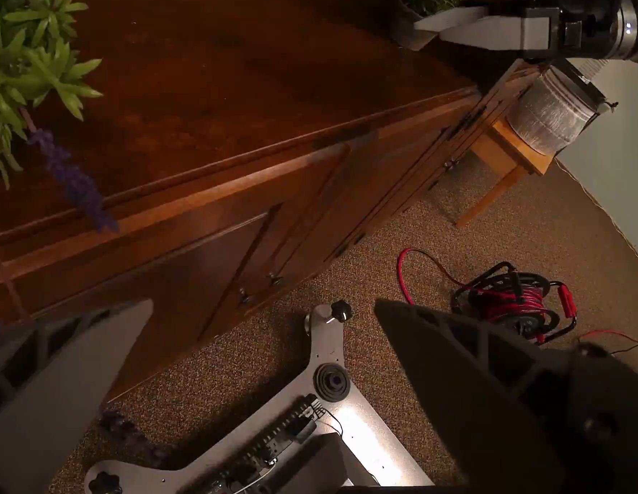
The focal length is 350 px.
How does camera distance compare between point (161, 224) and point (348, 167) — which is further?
point (348, 167)

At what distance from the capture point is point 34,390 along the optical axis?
0.057 metres

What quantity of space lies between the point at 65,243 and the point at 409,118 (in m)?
0.399

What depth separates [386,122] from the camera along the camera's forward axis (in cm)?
40.2

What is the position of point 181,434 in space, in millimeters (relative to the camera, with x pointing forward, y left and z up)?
(782, 311, -448)

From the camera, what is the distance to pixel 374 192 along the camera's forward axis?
2.137 feet

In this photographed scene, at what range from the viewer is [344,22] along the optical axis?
19.99 inches

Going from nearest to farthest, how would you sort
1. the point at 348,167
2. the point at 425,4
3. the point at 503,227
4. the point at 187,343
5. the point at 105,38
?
the point at 105,38 → the point at 348,167 → the point at 425,4 → the point at 187,343 → the point at 503,227

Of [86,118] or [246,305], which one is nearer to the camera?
[86,118]

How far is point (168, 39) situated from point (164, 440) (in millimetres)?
827

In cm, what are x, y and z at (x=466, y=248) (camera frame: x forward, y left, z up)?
(163.7, -66.7, -1.2)

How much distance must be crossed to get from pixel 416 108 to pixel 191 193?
34.2 cm

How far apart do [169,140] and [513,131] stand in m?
1.526

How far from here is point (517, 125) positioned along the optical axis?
1389 mm

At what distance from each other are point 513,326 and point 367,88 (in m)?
1.145

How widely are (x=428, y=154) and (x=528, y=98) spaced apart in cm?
94.7

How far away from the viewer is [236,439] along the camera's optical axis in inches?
30.11

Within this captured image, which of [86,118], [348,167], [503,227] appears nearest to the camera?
[86,118]

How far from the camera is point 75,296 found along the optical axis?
22.2cm

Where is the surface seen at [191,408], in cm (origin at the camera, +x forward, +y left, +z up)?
(82.0, 30.0, -39.9)

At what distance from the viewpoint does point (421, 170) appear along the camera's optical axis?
2.659ft

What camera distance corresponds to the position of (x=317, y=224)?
21.17 inches
